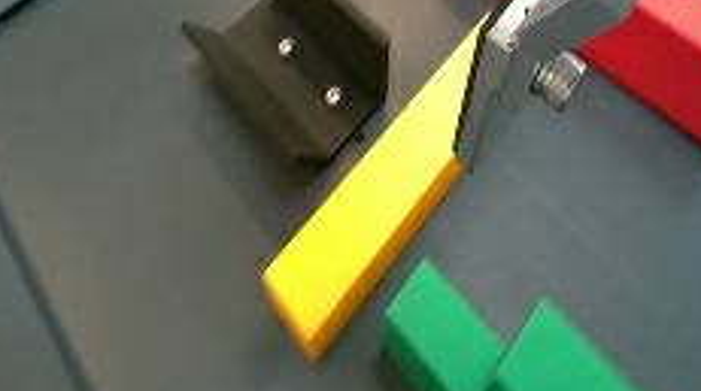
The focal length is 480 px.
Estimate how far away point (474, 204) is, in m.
0.304
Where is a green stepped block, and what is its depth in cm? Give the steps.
Pixel: (435, 337)
Opposite edges: (414, 382), (485, 325)
Apparent size = √((485 − 414)² + (382 − 325)²) = 91 px
Actual size ≈ 4.5 cm
Distance from the camera = focal length × actual size ÷ apparent size = 480 × 4.5 ÷ 91 = 23.7 cm
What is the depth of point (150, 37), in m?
0.376
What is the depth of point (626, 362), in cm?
26.0
